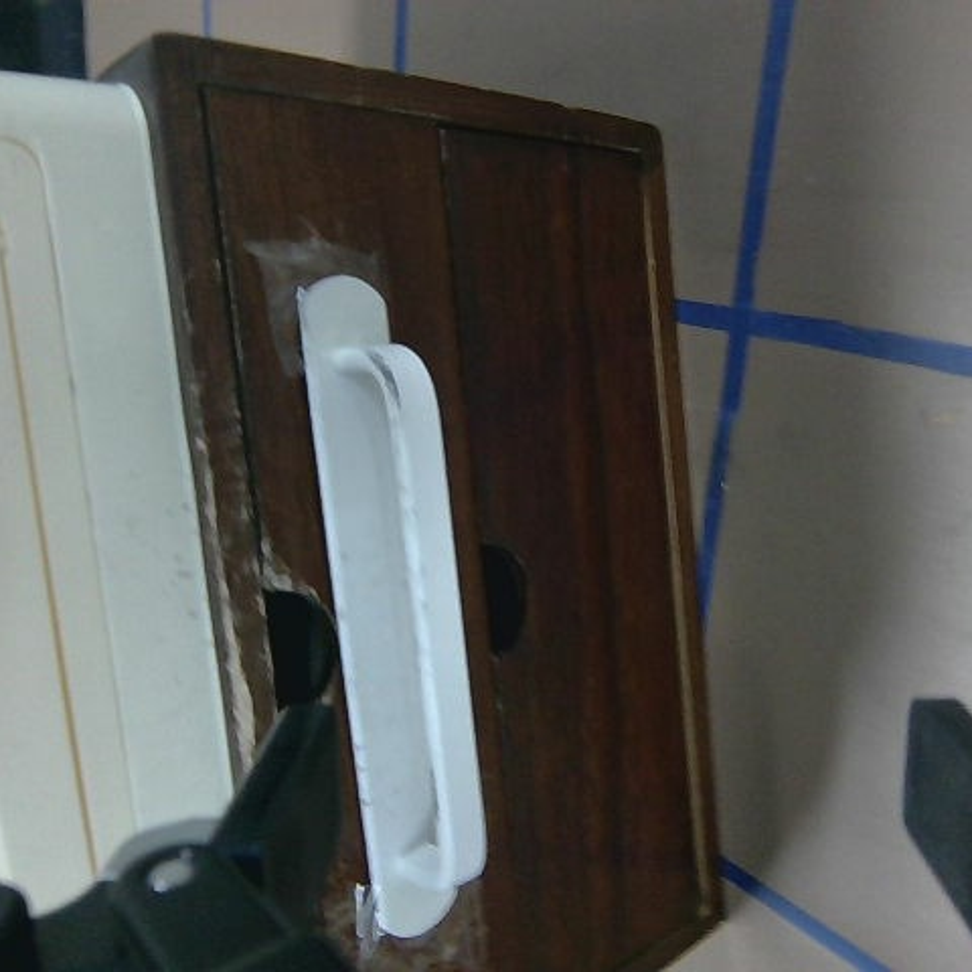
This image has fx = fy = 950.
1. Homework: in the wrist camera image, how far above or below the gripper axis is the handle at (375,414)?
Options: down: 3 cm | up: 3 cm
up: 3 cm
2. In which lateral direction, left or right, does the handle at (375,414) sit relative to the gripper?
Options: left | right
left
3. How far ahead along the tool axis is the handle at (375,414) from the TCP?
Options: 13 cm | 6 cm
13 cm
